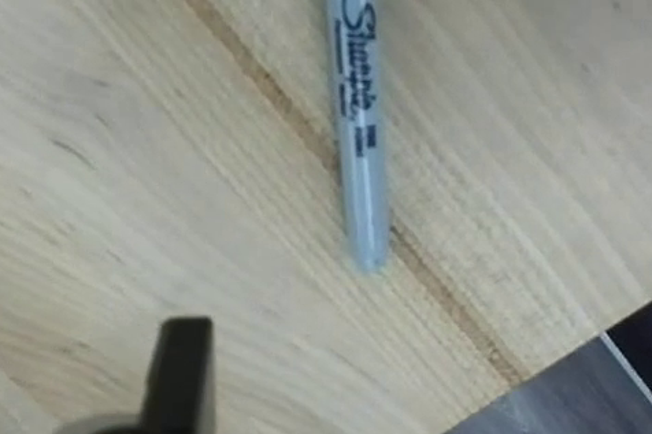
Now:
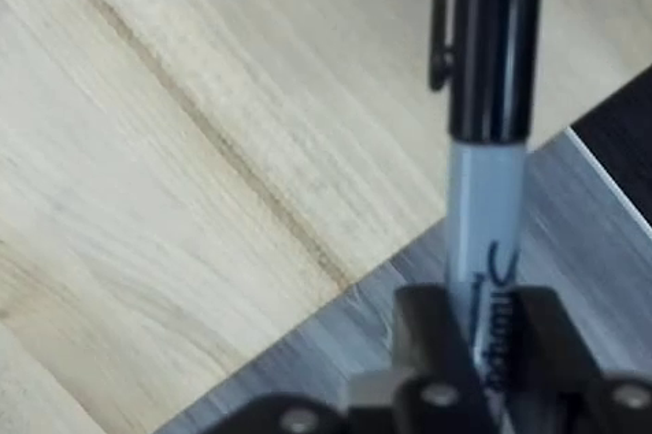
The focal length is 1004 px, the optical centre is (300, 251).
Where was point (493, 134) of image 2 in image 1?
moved
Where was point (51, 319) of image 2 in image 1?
hidden
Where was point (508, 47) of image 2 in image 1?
moved
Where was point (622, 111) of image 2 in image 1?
hidden
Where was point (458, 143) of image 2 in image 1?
moved
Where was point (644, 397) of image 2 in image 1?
on the gripper
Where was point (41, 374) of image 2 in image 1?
out of view
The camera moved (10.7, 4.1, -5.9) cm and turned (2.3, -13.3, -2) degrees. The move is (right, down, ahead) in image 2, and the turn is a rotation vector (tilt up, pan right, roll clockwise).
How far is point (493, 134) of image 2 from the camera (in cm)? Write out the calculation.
Same point in image 1: it moved, so can't triangulate
Depth by eye ≈ 15.1 cm
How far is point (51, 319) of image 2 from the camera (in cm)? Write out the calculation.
Same point in image 1: hidden, so can't triangulate
Depth by eye ≈ 35.1 cm
